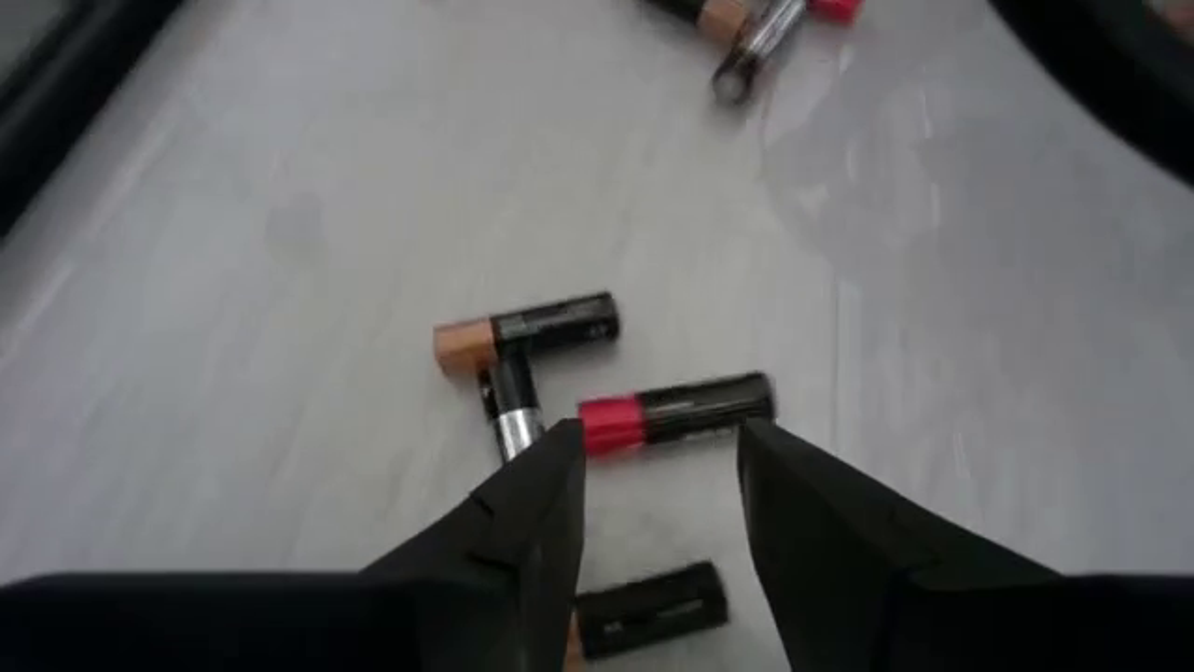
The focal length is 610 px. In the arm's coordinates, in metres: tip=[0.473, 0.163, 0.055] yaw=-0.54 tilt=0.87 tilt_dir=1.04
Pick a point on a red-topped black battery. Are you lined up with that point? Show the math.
Red-topped black battery: at (668, 413)
Where the gripper would land if it went straight down: (645, 509)
Offset right in the picture: about 0.006 m
Offset up in the picture: about 0.020 m
Picture right, in the arm's axes = (cos(yaw), sin(yaw)) = (cos(-0.54), sin(-0.54)) = (0.858, -0.514)
Picture up, in the arm's axes = (-sin(yaw), cos(yaw)) = (0.514, 0.858)
Move = offset right * picture right + offset up * picture up = 0.006 * (0.858, -0.514) + 0.020 * (0.514, 0.858) = (0.015, 0.014) m
New position = tip + move = (0.473, 0.163) + (0.015, 0.014) = (0.488, 0.177) m
Distance to move = sqrt(0.015^2 + 0.014^2) = 0.021 m
Lined up (within 0.02 m)? 0.021 >= 0.02, so no
